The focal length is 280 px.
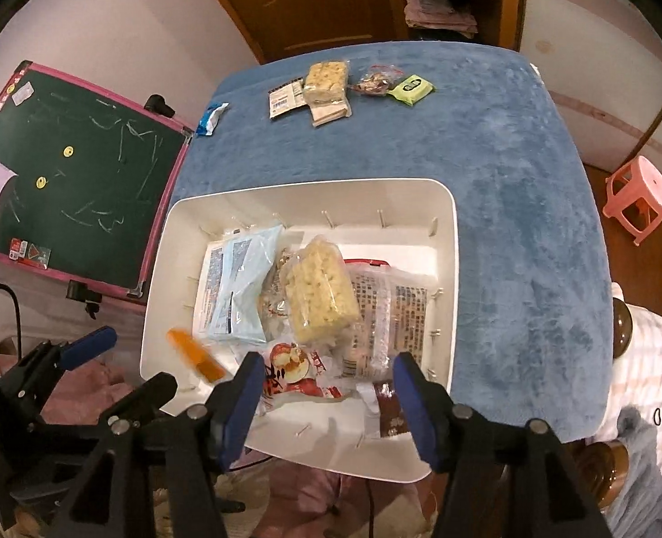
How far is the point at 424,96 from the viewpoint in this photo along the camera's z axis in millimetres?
343

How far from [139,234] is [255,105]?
0.450m

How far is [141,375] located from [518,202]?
485 mm

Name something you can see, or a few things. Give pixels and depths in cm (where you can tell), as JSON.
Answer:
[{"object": "dark red packet", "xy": [391, 408], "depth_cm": 22.3}, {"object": "orange snack bar", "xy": [197, 358]}, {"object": "puffed rice cake", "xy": [319, 295], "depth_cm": 21.9}, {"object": "white bin", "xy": [310, 186], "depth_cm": 25.1}]

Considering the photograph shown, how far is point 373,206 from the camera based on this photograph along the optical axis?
26.8cm

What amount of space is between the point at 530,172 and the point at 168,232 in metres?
0.460

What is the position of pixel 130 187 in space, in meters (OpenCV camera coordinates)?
(-0.523, -0.222, 0.565)

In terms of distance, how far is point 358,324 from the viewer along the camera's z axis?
224mm

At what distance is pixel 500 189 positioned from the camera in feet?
0.911

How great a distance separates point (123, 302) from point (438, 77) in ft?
2.746

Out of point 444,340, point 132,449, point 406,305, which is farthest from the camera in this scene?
point 406,305

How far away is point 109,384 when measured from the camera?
44.0 centimetres

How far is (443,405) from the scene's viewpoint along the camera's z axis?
7.8 cm

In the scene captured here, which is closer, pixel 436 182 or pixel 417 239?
pixel 436 182

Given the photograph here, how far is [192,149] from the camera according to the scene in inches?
17.81

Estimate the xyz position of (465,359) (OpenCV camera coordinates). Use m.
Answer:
(0.136, 0.089, 0.244)

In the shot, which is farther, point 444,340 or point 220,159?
point 220,159

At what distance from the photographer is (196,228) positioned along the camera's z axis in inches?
13.24
